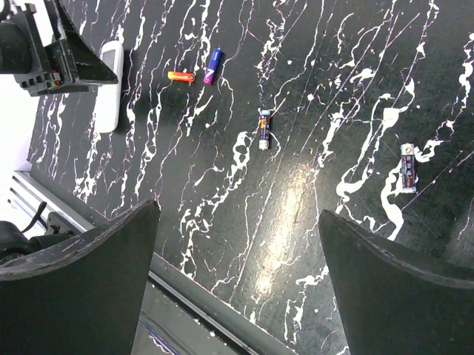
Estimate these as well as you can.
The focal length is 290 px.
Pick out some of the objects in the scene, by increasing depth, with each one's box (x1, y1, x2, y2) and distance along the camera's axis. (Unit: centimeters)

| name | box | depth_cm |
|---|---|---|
| black battery | [259, 110, 270, 150] | 32.0 |
| purple battery | [204, 48, 221, 84] | 36.3 |
| orange battery | [168, 72, 196, 83] | 38.2 |

